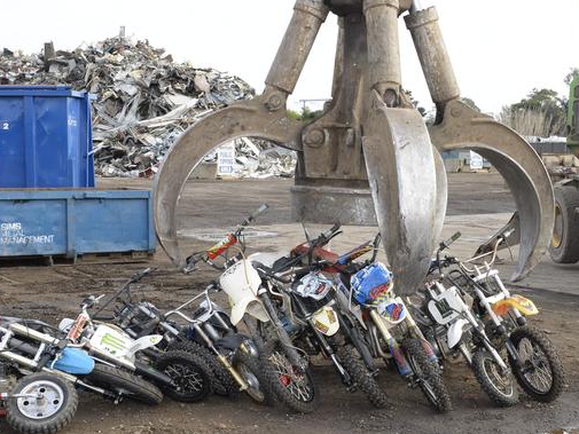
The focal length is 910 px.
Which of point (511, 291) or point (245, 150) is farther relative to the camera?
point (245, 150)

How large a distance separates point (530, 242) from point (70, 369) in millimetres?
3368

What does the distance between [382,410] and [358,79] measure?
2187mm

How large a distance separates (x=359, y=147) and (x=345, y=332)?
1239 mm

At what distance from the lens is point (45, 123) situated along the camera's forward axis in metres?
15.2

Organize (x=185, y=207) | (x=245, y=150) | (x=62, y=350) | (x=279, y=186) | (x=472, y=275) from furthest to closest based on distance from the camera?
(x=245, y=150)
(x=279, y=186)
(x=185, y=207)
(x=472, y=275)
(x=62, y=350)

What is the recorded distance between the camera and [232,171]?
36854mm

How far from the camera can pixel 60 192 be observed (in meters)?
12.5

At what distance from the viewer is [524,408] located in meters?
6.09

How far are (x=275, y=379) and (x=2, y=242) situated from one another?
7.56 metres

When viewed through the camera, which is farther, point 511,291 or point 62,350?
point 511,291

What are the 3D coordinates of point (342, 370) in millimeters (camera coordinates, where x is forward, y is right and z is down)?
(6025, 348, 1014)

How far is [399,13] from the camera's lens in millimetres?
5856

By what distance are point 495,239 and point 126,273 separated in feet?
20.9

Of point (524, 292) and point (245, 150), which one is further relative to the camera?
point (245, 150)

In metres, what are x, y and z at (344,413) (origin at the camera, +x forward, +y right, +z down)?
(5.94, 0.36, 1.28)

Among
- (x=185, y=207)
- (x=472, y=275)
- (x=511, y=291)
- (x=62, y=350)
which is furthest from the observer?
(x=185, y=207)

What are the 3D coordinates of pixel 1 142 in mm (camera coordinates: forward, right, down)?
(14964, -4733, -1226)

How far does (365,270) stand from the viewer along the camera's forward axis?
6.11 metres

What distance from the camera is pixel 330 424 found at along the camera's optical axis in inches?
226

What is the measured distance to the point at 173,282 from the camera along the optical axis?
37.3 ft

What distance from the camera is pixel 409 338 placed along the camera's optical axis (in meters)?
6.07

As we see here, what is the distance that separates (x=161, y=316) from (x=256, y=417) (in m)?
1.07
